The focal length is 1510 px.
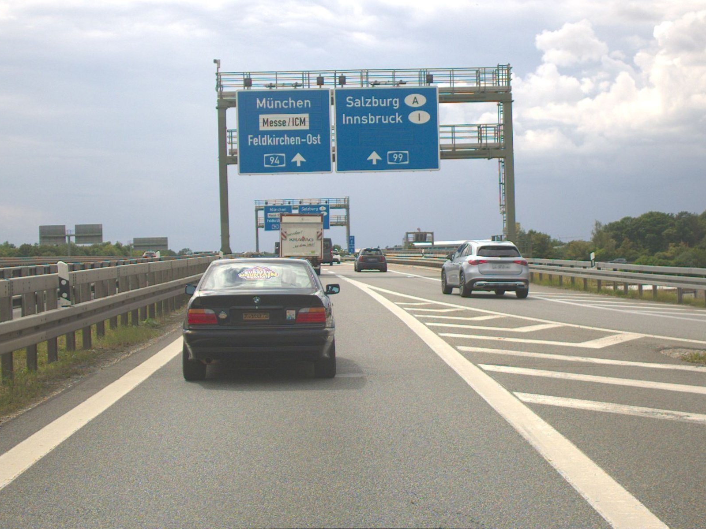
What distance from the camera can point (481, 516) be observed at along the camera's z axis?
856 cm

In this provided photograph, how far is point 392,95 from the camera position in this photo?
7639cm

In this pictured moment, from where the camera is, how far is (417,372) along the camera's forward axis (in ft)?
58.3

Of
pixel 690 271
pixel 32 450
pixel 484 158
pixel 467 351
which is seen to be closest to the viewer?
pixel 32 450

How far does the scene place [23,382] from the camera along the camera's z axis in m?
16.4

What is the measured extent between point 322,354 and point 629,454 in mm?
4716

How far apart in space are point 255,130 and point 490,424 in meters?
64.1

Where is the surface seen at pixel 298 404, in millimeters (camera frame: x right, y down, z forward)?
(-517, 1321, 14381)

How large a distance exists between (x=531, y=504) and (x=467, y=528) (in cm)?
72

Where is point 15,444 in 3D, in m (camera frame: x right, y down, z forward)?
(-2.65, 1.40, 11.84)

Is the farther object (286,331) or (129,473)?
(286,331)

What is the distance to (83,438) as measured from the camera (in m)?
12.0

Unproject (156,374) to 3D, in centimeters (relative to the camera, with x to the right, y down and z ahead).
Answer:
(-232, 129, 1788)

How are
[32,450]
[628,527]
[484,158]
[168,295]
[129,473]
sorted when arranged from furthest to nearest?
[484,158] > [168,295] > [32,450] > [129,473] > [628,527]

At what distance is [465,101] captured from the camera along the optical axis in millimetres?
76918

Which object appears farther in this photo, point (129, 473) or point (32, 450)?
point (32, 450)

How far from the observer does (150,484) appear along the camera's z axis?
974cm

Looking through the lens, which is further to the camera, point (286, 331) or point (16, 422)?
point (286, 331)

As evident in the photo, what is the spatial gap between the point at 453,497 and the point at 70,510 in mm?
2317

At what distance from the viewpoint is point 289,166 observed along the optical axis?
250 feet

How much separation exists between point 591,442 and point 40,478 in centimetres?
423

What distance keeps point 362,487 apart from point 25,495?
82.1 inches

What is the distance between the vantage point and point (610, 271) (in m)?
48.6
